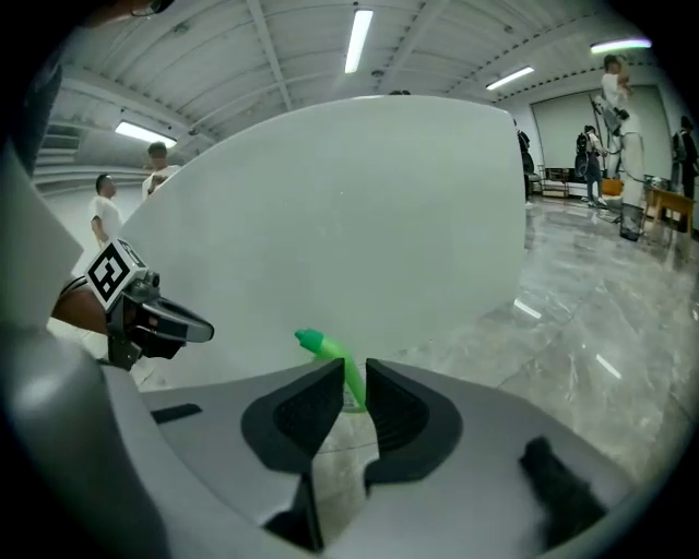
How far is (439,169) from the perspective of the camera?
27.1cm

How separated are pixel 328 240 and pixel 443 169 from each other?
0.27m

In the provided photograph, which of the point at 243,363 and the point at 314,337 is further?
the point at 243,363

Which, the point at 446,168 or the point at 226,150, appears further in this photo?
the point at 446,168

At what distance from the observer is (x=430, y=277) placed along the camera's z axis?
36.4 centimetres

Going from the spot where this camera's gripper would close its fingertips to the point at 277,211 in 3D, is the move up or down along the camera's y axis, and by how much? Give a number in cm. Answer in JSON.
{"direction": "up", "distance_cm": 17.3}

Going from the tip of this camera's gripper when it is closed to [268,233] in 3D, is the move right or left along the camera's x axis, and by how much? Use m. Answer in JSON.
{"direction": "left", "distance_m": 0.148}

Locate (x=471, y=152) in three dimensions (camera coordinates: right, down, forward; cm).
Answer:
(25.7, -27.6, 25.9)

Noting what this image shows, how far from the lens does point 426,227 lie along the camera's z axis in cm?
31.5

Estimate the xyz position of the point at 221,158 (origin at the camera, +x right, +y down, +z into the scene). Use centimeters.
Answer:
(-23.5, -21.5, 20.8)

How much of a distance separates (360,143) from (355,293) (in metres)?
0.29

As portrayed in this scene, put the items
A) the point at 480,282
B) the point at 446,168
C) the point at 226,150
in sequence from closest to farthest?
the point at 226,150
the point at 446,168
the point at 480,282

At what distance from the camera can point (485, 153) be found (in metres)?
0.26

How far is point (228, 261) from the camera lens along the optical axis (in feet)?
0.93

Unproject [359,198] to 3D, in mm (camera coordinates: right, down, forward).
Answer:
(12, -145, 277)

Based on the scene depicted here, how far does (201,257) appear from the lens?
0.27 m

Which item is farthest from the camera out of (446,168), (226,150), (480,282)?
(480,282)

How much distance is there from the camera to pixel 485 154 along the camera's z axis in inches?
10.33

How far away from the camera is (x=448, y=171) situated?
0.27m

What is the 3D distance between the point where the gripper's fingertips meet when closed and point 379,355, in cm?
37.3

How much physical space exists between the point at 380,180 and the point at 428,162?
0.11 metres

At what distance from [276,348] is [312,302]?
0.17 m

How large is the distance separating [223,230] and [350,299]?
0.29 m

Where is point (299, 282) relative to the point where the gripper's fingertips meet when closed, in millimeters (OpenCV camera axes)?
(-101, -47, 218)

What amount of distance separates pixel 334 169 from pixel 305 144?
6.7cm

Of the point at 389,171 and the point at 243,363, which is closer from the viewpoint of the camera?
the point at 389,171

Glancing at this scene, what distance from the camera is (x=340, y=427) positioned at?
0.917ft
